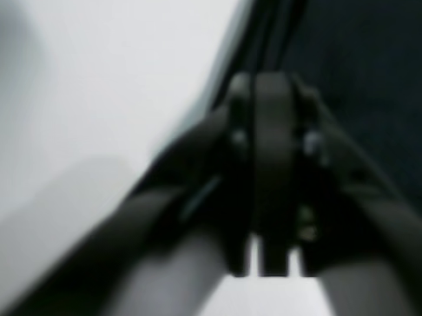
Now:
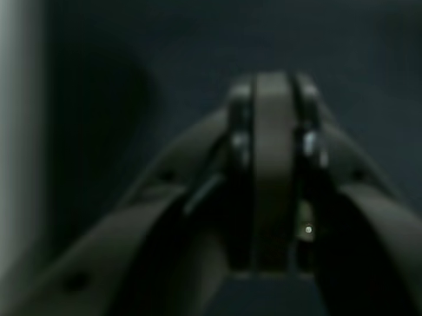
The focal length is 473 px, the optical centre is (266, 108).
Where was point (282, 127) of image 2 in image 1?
on the gripper
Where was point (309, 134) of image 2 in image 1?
on the gripper
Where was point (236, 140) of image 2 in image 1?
on the gripper
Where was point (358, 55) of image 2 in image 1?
out of view
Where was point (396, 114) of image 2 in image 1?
out of view
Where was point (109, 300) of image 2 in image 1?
on the gripper
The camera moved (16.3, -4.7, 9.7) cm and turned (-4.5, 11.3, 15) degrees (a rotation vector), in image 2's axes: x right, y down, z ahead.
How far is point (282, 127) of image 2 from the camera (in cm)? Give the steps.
In image 1: it moves with the camera, so can't triangulate
Depth ≈ 10.0 cm
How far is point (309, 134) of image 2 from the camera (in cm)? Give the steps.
In image 1: it moves with the camera, so can't triangulate
Depth ≈ 9.7 cm
